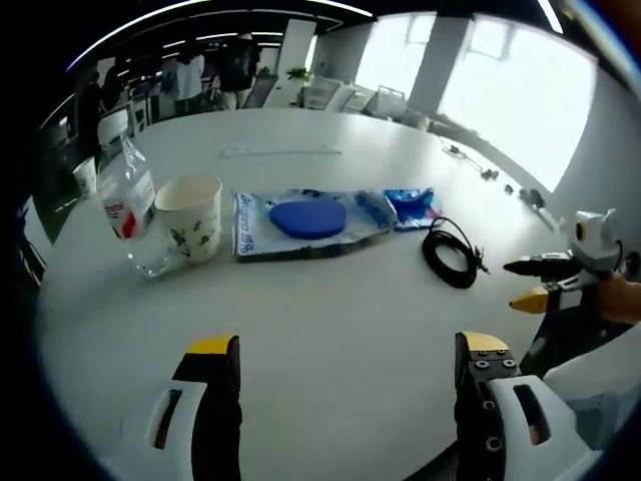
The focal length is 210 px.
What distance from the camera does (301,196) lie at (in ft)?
1.05

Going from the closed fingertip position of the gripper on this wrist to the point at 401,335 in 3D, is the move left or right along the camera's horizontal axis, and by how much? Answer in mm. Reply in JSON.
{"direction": "right", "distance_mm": 64}

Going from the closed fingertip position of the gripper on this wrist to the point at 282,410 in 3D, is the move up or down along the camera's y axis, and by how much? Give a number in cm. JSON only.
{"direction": "down", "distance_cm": 7.9}

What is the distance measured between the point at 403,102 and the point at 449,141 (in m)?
1.12

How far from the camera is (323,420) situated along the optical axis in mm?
129

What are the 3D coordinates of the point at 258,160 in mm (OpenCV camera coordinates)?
(-171, -180, 394)

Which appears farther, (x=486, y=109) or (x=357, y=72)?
(x=357, y=72)

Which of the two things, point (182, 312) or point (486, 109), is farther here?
point (486, 109)

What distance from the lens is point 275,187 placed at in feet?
1.09

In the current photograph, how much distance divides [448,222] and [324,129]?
0.51 meters

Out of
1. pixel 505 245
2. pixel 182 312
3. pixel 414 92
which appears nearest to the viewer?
pixel 182 312

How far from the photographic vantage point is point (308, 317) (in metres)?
0.20

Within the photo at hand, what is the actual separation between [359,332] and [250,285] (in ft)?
0.39

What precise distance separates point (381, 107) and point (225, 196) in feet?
7.22

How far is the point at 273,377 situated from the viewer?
0.481ft

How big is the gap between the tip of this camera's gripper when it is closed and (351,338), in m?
0.07

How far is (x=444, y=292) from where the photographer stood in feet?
0.83

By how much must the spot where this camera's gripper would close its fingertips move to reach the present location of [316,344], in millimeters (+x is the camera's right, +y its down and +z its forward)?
(-19, 37, 53)

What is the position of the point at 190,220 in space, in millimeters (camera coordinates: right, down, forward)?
(-137, -24, 158)

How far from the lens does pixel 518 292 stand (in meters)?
0.29

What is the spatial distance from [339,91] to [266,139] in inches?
50.26

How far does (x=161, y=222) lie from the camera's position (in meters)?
0.15

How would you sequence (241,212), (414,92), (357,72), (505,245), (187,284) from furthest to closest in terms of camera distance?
(357,72), (414,92), (505,245), (241,212), (187,284)

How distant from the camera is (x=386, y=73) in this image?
2675mm

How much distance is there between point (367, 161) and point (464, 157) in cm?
84.9

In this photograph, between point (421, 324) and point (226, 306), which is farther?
point (421, 324)

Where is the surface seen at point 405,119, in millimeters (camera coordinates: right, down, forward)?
(698, -1386, 1941)
